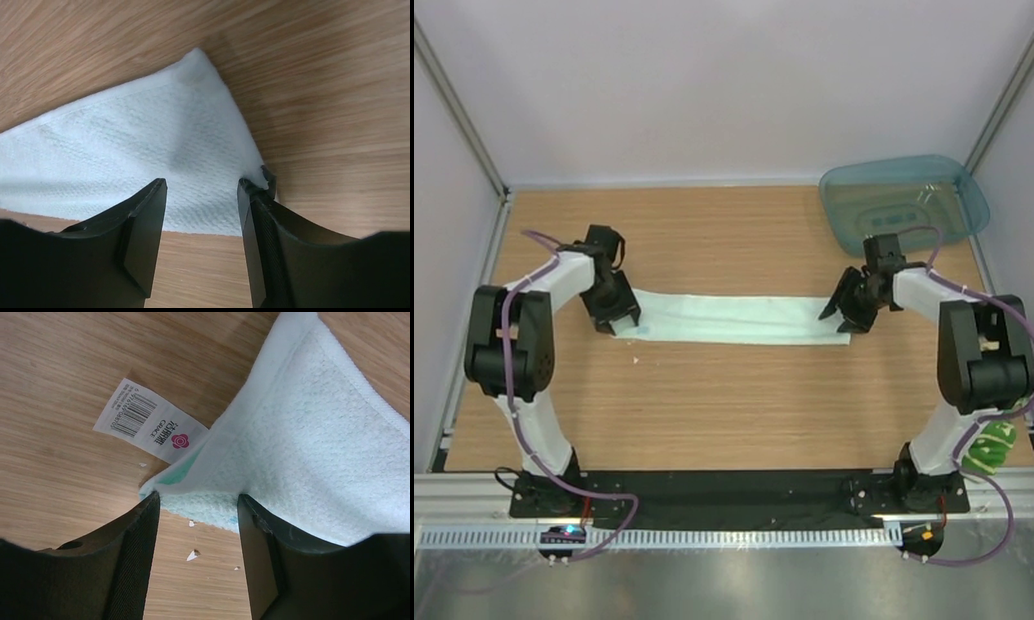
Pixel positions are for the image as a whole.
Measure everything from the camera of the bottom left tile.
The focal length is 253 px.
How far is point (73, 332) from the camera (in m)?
0.094
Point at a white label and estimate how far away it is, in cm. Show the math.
Pixel: (150, 422)
Edges: (107, 402), (194, 446)
Apparent size = √((194 - 107)² + (446 - 402)²) = 97 px
Real size ≈ 4.6 cm
Depth = focal length × real size / apparent size = 253 × 4.6 / 97 = 12.0 cm
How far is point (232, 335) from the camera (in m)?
0.100
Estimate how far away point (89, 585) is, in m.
0.056
